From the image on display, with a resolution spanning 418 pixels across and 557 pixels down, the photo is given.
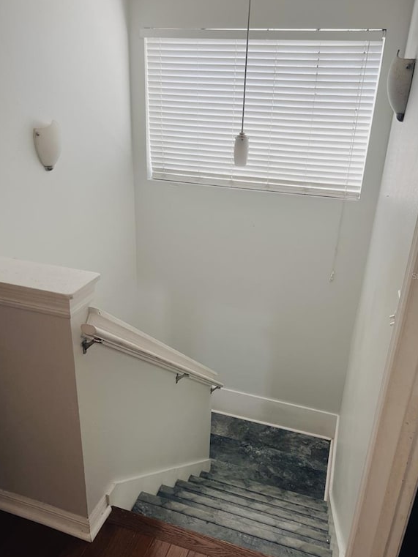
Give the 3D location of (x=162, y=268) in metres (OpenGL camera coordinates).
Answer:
(-0.40, 0.09, -3.41)

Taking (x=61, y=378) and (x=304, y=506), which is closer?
(x=61, y=378)

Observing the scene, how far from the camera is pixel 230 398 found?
3.72m

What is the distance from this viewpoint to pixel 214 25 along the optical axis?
2632 millimetres

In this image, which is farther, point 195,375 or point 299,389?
point 299,389

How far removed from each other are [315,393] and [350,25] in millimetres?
2760

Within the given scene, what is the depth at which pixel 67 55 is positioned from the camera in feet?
7.05

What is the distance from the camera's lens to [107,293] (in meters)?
3.02

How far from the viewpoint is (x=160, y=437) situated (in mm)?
2267

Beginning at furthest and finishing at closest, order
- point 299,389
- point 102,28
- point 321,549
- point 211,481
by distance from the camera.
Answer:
point 299,389 > point 211,481 > point 102,28 > point 321,549

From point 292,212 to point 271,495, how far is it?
2.07 meters

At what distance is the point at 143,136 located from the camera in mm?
3040

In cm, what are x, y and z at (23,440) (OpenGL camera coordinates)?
(-71, -62, -152)

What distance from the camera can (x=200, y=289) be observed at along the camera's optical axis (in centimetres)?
339

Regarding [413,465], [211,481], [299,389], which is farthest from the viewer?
[299,389]

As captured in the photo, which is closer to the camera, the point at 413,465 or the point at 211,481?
the point at 413,465

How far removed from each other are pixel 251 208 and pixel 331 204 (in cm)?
58

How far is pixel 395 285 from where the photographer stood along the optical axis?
1.50m

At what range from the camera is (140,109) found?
2967 mm

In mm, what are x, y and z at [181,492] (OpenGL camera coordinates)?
(-169, -1333, -2487)

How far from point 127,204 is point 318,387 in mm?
2220

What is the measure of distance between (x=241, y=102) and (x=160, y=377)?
1959mm

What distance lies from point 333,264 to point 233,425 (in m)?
1.78
